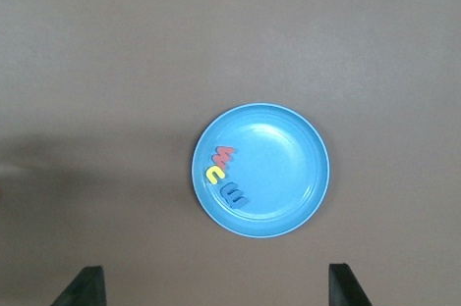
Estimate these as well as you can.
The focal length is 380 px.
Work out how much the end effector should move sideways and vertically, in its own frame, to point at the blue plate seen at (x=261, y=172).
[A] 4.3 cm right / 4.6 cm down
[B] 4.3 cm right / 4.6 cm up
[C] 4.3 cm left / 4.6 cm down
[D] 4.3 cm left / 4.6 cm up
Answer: [A] 4.3 cm right / 4.6 cm down
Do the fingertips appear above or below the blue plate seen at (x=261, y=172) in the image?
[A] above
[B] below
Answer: [B] below
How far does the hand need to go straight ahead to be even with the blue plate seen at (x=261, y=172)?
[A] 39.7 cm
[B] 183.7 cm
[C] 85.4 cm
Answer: [A] 39.7 cm
